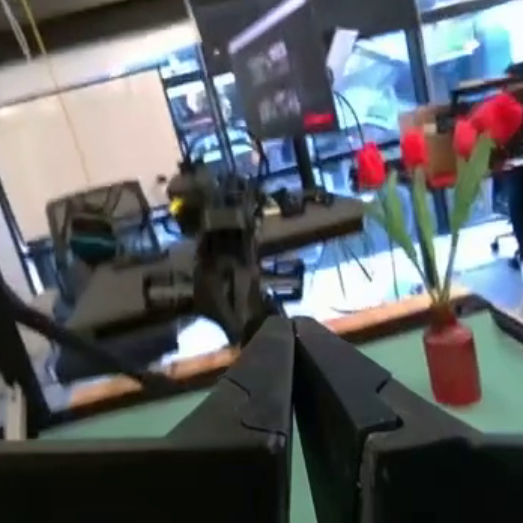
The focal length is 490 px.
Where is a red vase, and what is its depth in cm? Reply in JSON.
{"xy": [448, 349], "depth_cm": 57.6}
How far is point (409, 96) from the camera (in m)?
3.805
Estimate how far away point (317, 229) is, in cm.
114.2
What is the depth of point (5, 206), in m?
3.302
